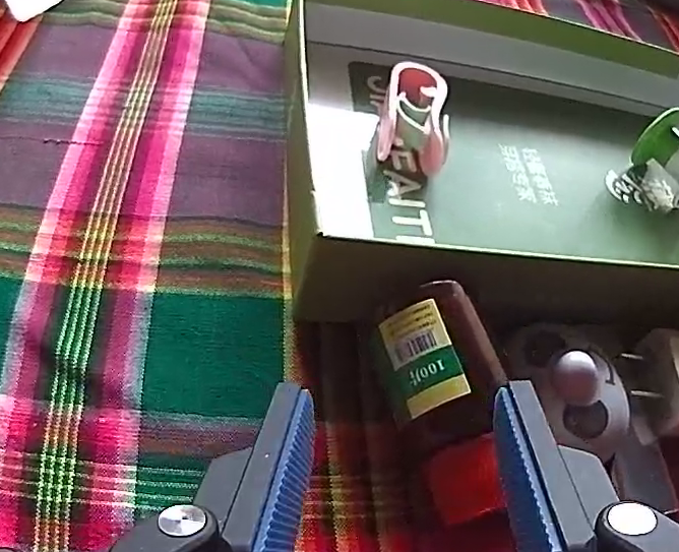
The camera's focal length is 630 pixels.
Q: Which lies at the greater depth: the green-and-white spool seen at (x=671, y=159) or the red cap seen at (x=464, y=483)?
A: the green-and-white spool
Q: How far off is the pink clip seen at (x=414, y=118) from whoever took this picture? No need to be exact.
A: 22 cm
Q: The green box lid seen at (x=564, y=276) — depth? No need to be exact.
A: 17 cm
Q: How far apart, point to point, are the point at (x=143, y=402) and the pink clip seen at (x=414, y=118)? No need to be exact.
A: 14 cm
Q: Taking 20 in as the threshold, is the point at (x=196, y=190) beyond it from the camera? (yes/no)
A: no
